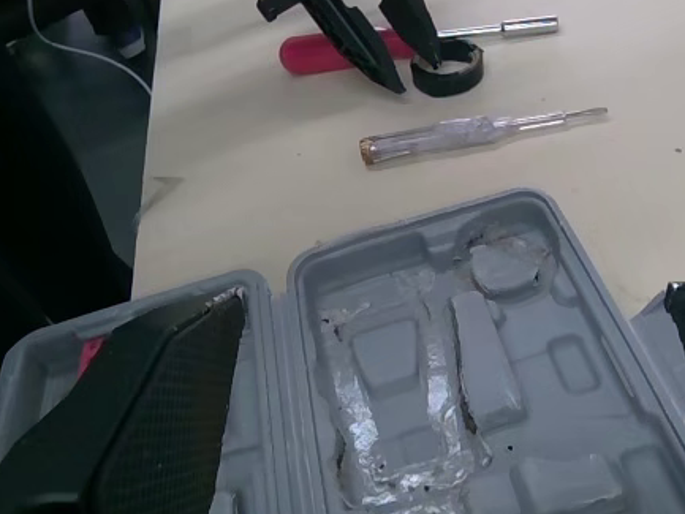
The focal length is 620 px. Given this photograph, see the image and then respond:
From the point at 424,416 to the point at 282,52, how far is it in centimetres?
27.1

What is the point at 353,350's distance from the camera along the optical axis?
256 mm

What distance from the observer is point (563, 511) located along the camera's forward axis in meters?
0.193

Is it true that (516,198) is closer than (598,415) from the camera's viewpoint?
No

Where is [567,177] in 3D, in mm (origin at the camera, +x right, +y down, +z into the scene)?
(115, -41, 310)

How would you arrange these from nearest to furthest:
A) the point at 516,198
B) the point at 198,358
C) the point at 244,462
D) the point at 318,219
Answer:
1. the point at 198,358
2. the point at 244,462
3. the point at 516,198
4. the point at 318,219

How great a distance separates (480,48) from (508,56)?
0.093 ft

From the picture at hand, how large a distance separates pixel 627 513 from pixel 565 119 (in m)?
0.218

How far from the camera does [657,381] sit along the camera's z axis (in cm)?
20.9

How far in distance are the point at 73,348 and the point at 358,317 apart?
128 mm

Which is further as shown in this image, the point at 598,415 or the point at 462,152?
the point at 462,152

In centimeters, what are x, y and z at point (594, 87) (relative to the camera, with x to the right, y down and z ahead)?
(14.7, -9.9, 35.0)

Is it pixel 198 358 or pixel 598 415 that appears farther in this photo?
pixel 598 415

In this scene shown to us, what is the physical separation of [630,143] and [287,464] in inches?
9.29

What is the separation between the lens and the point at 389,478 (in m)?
0.219

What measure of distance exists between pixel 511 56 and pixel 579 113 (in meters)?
0.072

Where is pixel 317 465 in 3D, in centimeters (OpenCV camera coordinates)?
(-0.9, 7.3, 22.1)

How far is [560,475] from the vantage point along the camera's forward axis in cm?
19.7

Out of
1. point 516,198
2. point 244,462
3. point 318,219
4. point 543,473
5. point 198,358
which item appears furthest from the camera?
point 318,219

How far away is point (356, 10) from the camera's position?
0.357 meters

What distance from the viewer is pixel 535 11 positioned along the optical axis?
41.5cm

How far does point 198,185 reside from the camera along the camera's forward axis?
37.2 centimetres

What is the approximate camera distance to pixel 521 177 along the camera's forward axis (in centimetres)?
31.5
